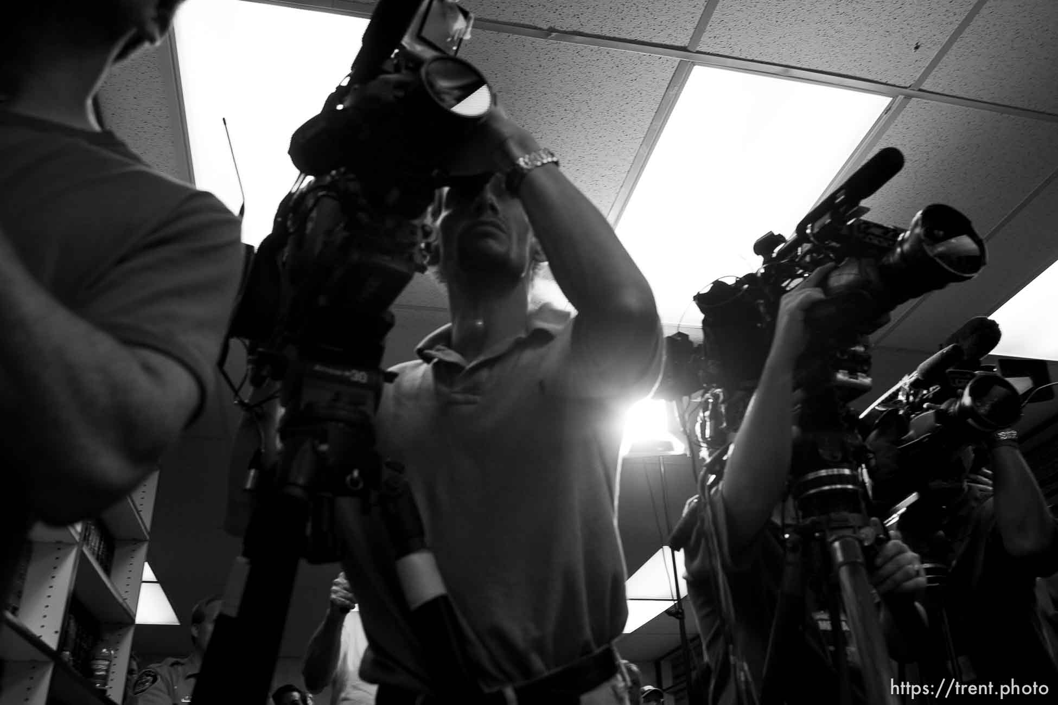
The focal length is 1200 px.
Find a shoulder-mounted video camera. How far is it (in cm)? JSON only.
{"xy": [847, 287], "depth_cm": 199.0}
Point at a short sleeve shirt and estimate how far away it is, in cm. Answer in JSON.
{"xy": [507, 500], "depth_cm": 154.0}
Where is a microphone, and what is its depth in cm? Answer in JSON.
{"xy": [857, 186], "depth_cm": 198.1}
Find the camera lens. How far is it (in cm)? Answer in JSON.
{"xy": [933, 252], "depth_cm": 193.6}
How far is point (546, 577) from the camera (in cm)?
149.0
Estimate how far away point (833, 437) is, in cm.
203.3
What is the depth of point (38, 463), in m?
1.08
